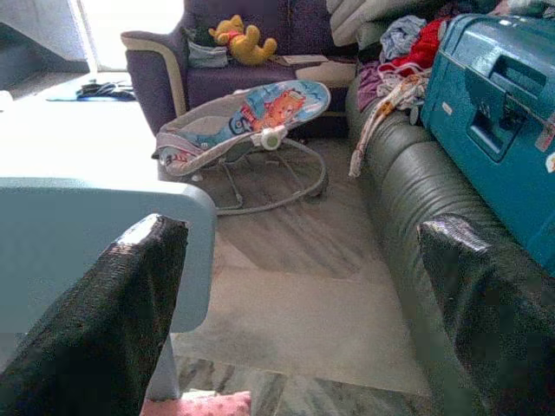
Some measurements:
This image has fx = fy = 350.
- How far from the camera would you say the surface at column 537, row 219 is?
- Somewhere near 51.8cm.
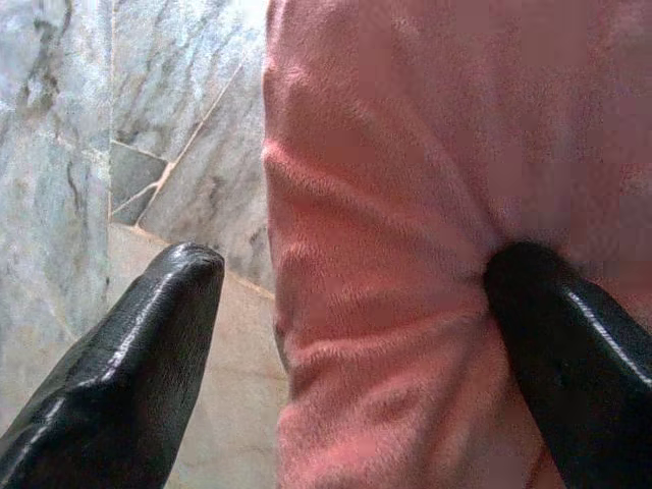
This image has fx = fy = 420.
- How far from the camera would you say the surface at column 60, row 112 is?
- Somewhere near 62.8cm.
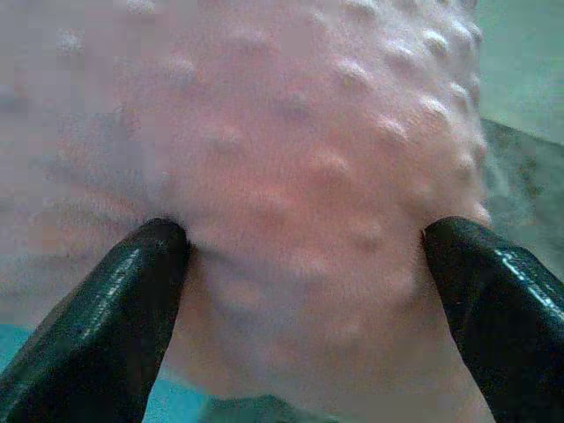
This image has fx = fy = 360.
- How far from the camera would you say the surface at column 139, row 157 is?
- Somewhere near 8.4cm.
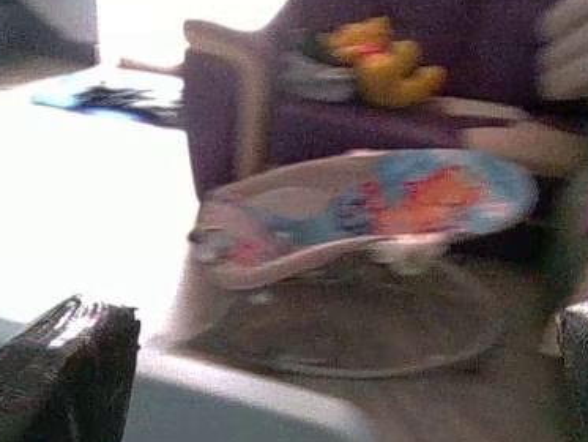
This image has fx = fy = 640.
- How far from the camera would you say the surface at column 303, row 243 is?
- Somewhere near 138.0cm.
